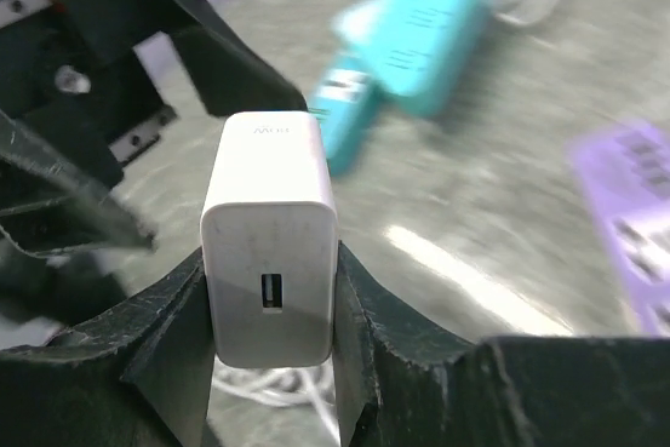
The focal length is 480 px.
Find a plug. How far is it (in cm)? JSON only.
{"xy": [270, 225], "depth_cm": 10.9}
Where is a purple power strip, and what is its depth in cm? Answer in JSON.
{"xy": [623, 165], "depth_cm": 27.7}
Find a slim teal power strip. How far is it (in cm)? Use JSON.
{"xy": [412, 35], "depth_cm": 38.0}
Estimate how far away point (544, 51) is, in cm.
37.9
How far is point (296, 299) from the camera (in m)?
0.119
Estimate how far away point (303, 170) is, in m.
0.118
